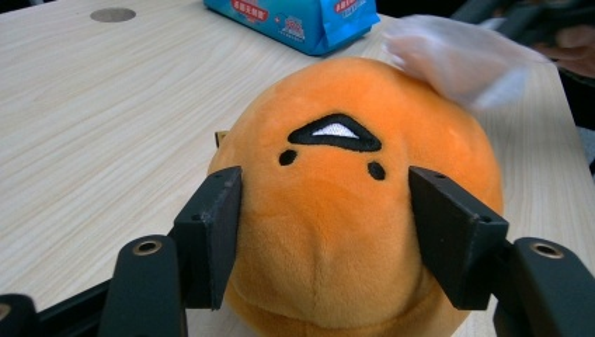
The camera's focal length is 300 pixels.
Camera-to-spot at (275,264) range? No need to be exact.
In this image, the depth of the spot at (275,264) is roughly 0.08 m.
what is distance of the spot at (302,221) to the camera
No need to be exact.
The spot at (302,221) has a depth from the camera of 0.08 m.
For the spot at (449,195) and the pale wooden desk at (90,114), which is farther from the camera?
In this photo, of the spot at (449,195) and the pale wooden desk at (90,114), the more distant one is the pale wooden desk at (90,114).
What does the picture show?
A black gripper is around a round orange plush with a simple face on a pale table, with a blue packet behind it and a blurry whitish tissue-like item held near its top right.
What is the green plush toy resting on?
The plush toy is orange, not green, and it rests on a light wood-look table.
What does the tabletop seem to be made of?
It seems to be made of wood or a wood-look laminate.
